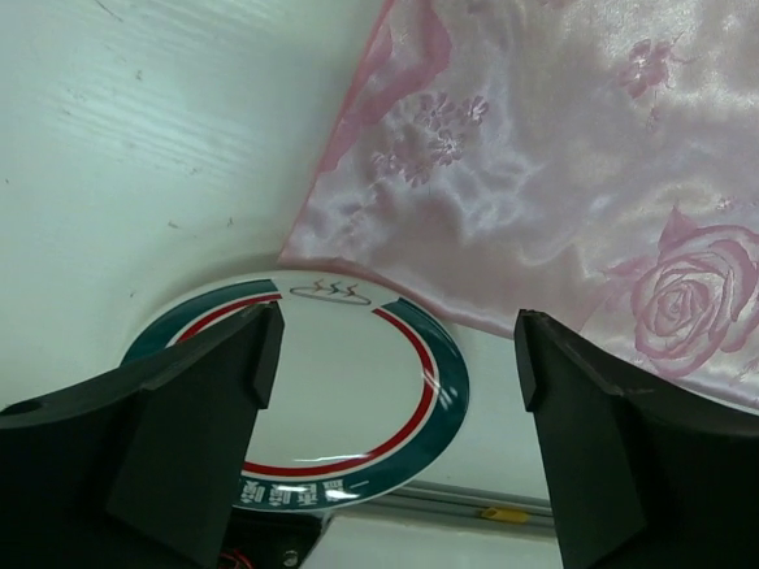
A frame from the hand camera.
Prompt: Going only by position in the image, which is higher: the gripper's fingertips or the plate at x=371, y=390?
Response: The gripper's fingertips.

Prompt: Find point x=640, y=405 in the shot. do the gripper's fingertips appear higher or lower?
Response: Higher.

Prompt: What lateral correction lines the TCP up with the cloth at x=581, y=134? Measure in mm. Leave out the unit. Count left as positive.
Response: -81

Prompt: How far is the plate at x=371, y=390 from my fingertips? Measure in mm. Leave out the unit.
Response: 179

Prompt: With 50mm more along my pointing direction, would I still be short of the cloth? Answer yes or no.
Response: Yes.

